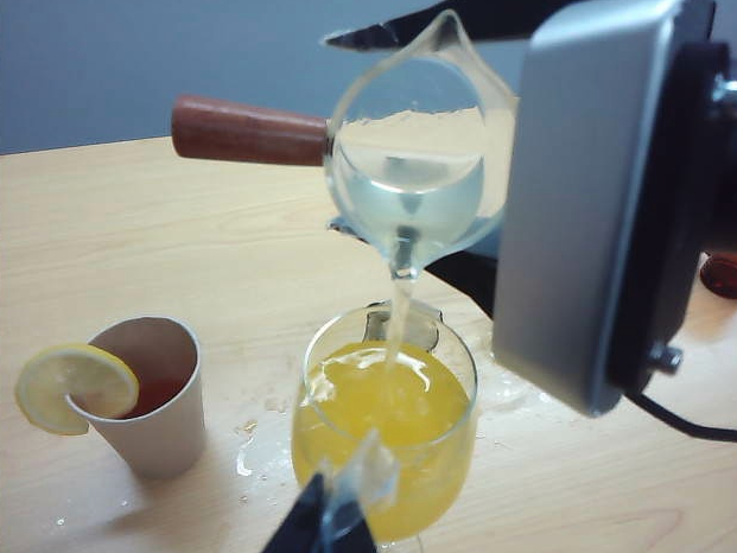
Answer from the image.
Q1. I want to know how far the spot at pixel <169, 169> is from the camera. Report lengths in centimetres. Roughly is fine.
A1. About 62 centimetres.

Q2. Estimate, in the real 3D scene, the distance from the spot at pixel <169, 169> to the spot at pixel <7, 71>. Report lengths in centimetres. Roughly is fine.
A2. About 22 centimetres.

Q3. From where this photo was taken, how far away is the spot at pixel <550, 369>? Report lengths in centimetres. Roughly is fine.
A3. About 10 centimetres.

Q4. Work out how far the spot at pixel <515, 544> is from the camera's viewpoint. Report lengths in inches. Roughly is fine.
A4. About 14 inches.

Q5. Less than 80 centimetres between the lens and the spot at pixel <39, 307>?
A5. Yes.

